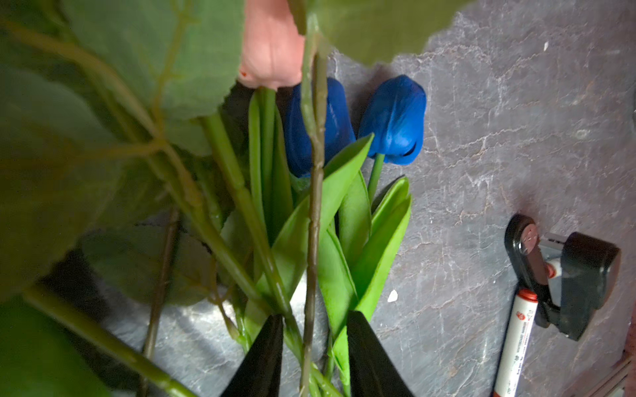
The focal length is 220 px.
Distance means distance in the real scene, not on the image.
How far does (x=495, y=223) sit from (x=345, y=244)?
0.549 ft

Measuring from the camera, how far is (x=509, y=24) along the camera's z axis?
0.172m

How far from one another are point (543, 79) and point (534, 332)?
0.263m

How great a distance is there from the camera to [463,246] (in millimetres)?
187

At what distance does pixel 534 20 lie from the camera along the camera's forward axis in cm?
18.3

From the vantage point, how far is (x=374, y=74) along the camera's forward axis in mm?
131

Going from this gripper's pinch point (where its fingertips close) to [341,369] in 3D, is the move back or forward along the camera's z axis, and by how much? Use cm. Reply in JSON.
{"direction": "forward", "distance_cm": 3.7}

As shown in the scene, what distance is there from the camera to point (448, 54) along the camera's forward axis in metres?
0.151

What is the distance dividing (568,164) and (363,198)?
0.910 ft

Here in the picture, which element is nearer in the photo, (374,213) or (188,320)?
(188,320)

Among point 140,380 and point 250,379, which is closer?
point 250,379

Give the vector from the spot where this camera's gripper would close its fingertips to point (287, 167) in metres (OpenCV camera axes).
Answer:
(-0.012, -0.062, 0.000)

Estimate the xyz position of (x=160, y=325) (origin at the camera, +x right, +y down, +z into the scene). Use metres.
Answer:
(-0.072, 0.055, 0.103)

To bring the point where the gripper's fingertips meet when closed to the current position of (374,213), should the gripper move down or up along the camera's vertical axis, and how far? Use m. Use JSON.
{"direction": "up", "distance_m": 0.041}

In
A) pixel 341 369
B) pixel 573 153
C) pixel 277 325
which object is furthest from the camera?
pixel 573 153

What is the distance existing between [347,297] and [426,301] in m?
0.099

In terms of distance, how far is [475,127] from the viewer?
6.78 inches

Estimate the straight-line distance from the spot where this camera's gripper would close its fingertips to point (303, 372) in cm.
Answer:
2.7

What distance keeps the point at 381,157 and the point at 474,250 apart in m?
0.139

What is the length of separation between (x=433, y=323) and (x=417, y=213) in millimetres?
94

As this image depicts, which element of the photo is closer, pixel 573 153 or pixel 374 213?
pixel 374 213

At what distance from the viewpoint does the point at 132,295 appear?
96 mm

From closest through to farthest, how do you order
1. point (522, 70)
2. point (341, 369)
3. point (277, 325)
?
1. point (277, 325)
2. point (341, 369)
3. point (522, 70)

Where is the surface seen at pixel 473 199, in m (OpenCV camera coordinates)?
(0.130, 0.002, 0.184)

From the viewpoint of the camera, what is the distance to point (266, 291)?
0.091 metres

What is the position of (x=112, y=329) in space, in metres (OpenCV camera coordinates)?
(-0.087, 0.053, 0.096)

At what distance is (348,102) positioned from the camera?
4.99 inches
